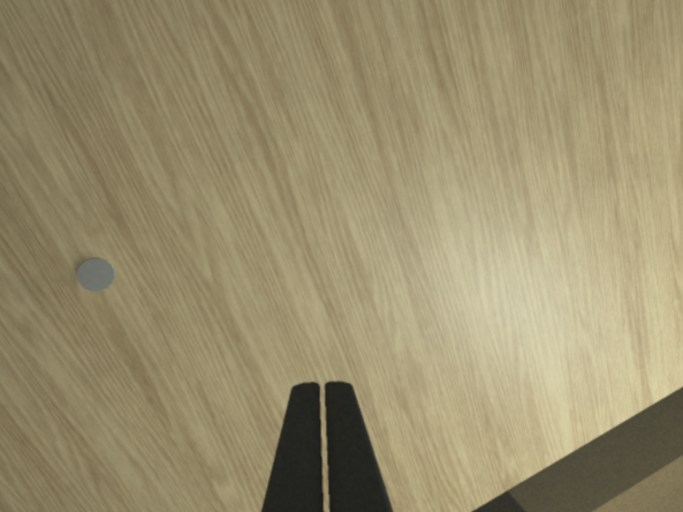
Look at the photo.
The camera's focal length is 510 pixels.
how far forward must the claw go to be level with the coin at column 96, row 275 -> 195 mm.
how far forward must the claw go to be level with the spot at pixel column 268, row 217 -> 236 mm.
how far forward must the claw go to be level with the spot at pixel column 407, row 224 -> 260 mm.
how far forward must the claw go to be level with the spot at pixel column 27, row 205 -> 203 mm.
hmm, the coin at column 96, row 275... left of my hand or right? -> Left.
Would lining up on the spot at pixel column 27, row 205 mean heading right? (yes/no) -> No.
